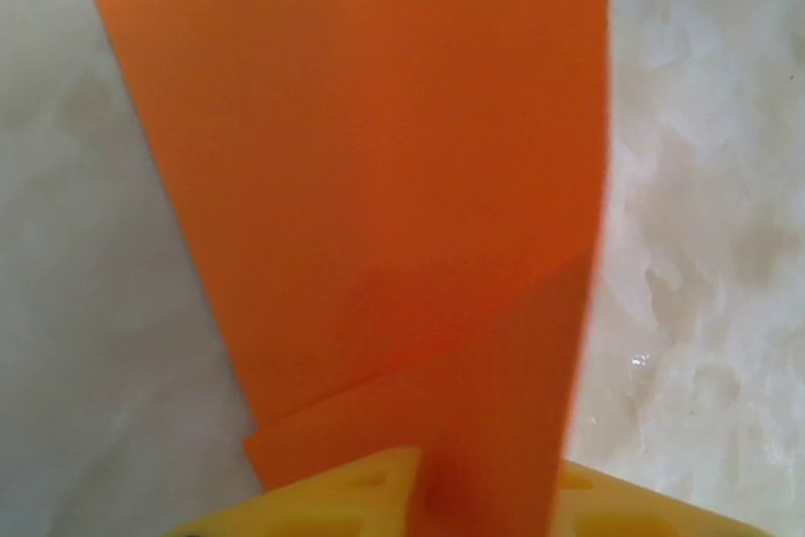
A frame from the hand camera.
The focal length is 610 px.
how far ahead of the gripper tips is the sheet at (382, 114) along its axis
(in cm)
3.3 centimeters.
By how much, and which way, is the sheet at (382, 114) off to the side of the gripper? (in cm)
Left by 1.5 centimeters.
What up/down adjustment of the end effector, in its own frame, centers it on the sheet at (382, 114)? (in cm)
Up by 4.9 centimeters.
